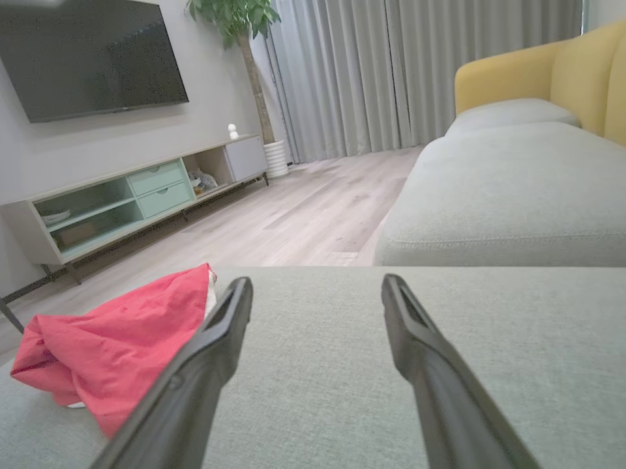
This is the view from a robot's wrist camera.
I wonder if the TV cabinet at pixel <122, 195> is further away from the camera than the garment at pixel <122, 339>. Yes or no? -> yes
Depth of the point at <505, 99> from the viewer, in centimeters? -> Approximately 232.7 cm.
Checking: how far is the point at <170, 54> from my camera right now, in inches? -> Around 101.9 in.
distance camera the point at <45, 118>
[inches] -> Around 71.1 in.
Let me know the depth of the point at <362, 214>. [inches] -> It's roughly 70.8 in from the lens.
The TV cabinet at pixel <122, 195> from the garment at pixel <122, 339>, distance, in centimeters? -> Looks like 207.0 cm.
